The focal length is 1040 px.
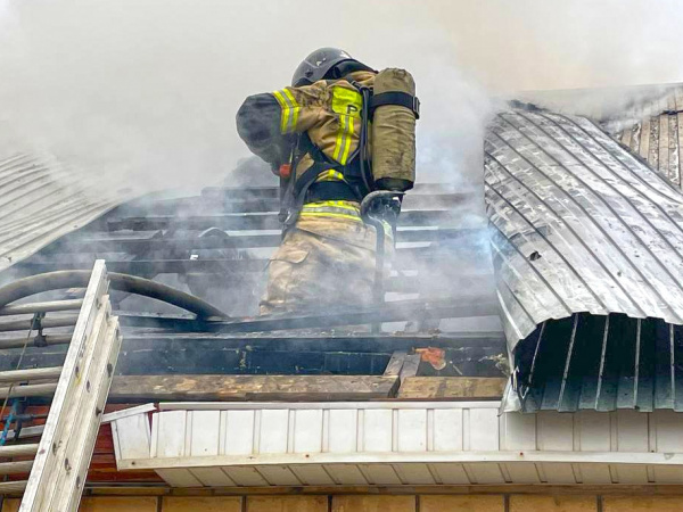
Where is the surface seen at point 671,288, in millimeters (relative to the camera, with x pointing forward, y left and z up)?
(3866, -1215, -120)

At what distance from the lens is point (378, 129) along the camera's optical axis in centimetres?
551

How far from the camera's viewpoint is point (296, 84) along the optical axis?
19.7 feet

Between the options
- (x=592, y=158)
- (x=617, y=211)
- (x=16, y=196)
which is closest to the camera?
(x=617, y=211)

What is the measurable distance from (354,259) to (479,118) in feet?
8.35

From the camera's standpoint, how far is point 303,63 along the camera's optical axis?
6.10m

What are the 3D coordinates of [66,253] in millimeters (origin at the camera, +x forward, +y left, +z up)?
(6151, 1632, 17)

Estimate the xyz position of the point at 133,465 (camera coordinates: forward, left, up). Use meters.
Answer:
(3.68, 0.74, -0.75)

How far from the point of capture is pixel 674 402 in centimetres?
346

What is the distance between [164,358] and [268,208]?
2.59m

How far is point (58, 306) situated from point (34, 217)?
10.4 feet

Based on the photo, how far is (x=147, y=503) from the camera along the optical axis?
3.90 meters

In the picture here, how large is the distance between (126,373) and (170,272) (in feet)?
4.98

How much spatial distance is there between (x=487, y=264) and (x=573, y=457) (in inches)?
76.0

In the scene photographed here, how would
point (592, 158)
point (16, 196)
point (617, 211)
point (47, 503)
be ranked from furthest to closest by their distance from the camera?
point (16, 196) → point (592, 158) → point (617, 211) → point (47, 503)

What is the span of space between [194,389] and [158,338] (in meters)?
0.50

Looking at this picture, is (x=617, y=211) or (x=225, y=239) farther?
(x=225, y=239)

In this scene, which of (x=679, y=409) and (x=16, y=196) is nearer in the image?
(x=679, y=409)

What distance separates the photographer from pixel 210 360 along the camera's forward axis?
172 inches

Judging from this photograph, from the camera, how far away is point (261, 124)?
17.5 feet

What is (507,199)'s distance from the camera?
5245 mm

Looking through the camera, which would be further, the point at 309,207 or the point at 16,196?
the point at 16,196

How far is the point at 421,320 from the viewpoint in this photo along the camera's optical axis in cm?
474
